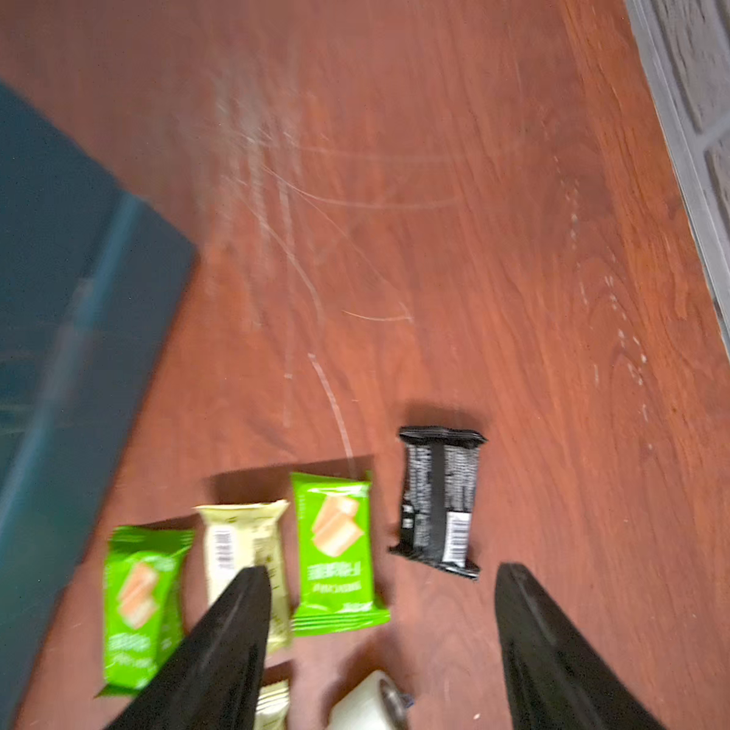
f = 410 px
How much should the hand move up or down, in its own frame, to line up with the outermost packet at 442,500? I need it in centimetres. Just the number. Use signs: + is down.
7.9
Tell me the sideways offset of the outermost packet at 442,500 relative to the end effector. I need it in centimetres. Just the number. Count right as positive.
2.8
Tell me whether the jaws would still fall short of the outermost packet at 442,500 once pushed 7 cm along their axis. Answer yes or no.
Yes
